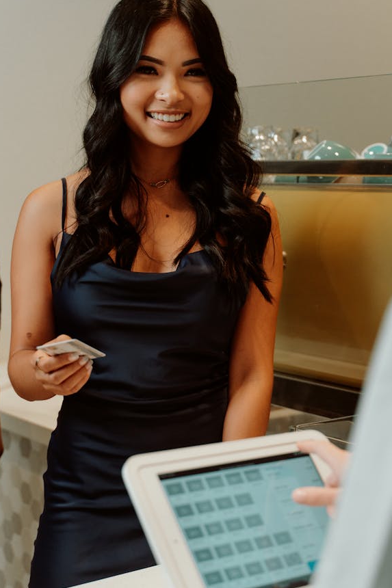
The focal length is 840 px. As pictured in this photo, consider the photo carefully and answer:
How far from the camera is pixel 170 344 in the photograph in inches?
62.5

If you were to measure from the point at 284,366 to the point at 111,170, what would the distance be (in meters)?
0.65

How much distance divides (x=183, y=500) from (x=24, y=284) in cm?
92

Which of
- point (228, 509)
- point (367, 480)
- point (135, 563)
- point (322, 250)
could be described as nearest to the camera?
point (367, 480)

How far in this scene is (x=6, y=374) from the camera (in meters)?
2.77

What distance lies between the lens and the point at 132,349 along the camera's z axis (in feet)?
5.20

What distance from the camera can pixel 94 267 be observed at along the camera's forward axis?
1.60m

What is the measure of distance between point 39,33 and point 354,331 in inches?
64.3

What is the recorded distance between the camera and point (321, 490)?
0.71 meters

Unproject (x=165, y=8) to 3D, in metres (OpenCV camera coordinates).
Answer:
(-0.06, -0.53, 1.59)

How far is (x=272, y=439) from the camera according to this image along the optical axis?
88 cm

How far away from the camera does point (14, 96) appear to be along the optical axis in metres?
2.84

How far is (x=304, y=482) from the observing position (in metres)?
0.87

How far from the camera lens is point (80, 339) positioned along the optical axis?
5.29 feet

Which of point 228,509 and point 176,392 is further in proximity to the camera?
point 176,392

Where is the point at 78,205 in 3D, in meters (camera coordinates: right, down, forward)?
(-0.23, -0.17, 1.66)

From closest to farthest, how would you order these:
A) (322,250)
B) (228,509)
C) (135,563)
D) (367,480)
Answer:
(367,480), (228,509), (135,563), (322,250)

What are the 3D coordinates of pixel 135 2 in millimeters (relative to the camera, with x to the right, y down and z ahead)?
(-114, -550, 1601)

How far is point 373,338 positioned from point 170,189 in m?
0.55

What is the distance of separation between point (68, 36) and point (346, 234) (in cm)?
150

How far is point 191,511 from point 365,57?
321 cm

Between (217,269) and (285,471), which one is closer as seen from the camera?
(285,471)
